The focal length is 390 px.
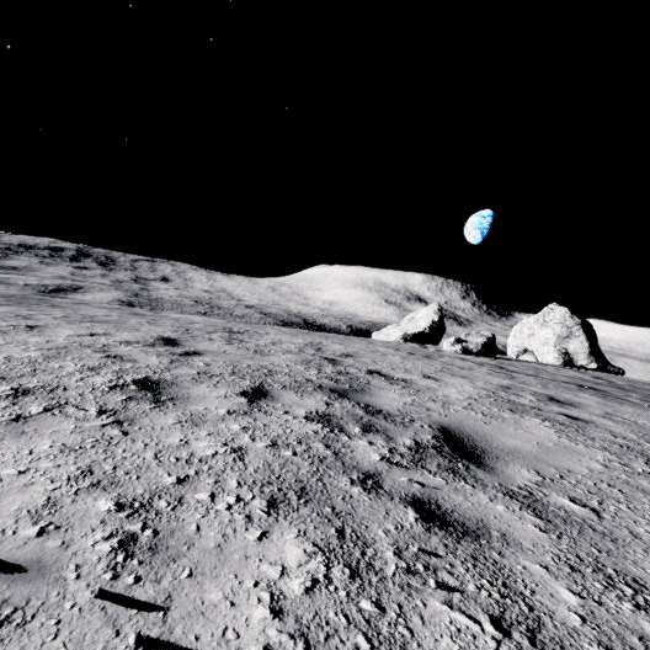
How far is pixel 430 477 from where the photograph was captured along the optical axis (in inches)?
103

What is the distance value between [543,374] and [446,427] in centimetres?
1019

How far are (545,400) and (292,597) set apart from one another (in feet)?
20.1

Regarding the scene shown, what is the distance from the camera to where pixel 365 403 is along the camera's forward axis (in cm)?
444

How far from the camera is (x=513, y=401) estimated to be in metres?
5.88

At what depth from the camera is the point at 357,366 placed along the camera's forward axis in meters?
7.41

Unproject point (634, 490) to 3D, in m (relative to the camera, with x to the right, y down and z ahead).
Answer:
(2.20, 1.18, 3.00)

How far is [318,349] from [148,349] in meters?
4.70

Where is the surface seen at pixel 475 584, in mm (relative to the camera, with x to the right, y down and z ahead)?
(586, 1017, 1636)

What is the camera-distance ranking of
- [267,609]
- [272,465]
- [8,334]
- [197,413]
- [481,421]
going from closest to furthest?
1. [267,609]
2. [272,465]
3. [197,413]
4. [481,421]
5. [8,334]

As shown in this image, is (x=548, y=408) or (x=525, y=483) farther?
(x=548, y=408)

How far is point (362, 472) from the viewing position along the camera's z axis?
8.23 ft

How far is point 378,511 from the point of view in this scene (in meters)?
2.05

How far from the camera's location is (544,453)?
3516 mm

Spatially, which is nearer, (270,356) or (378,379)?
(378,379)

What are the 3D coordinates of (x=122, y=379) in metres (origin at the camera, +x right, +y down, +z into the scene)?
(-1.96, 0.53, 3.74)

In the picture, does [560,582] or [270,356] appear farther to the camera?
[270,356]

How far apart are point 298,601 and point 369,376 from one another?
513 centimetres

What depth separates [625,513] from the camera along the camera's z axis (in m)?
2.56

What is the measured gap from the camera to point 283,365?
6.17 meters

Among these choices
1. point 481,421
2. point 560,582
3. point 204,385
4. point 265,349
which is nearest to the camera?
point 560,582

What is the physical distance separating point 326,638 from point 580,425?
4.72 meters

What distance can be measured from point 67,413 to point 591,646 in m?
3.04
